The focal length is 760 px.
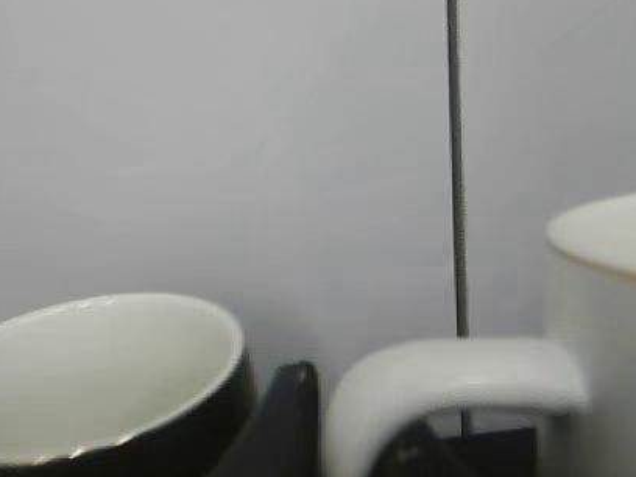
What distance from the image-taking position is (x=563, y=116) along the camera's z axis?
0.270 meters

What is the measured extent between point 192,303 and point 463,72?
12.2cm

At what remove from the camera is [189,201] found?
0.271 metres

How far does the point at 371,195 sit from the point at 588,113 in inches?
3.21

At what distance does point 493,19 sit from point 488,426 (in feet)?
0.487

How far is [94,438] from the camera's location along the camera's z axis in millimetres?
227

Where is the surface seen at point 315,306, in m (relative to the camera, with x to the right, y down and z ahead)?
(-0.001, 0.025, 0.285)

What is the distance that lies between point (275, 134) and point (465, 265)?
8.5cm

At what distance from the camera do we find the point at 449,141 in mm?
271

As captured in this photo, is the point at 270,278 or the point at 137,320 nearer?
the point at 137,320

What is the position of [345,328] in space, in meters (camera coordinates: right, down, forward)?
(0.010, 0.033, 0.287)

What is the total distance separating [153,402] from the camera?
0.225m

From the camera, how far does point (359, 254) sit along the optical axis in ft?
0.919

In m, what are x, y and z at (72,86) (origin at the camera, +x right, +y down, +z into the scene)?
(-0.082, -0.051, 0.256)

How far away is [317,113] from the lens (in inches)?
10.42

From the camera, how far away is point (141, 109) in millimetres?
260

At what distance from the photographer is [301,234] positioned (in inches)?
10.89

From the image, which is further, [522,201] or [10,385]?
[522,201]

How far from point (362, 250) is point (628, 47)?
116 millimetres

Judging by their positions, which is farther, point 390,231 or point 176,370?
point 390,231

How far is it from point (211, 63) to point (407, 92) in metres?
0.068
